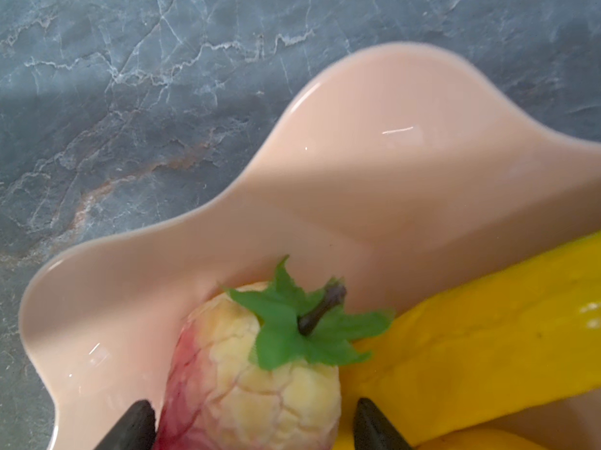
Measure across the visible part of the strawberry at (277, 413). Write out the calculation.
Physical size ≈ 4.3 cm
Edge pixels: (172, 364), (334, 440)
Size in the image = √((334 − 172)² + (440 − 364)²) = 179 px
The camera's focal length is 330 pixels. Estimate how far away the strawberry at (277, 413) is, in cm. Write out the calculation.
Distance = focal length × physical size / size in the image = 330 × 4.3 / 179 = 7.9 cm
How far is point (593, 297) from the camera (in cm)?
7.1
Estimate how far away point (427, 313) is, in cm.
8.6
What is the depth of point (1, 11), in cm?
18.5
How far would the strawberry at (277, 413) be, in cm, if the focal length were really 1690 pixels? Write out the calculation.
Distance = focal length × physical size / size in the image = 1690 × 4.3 / 179 = 40.6 cm
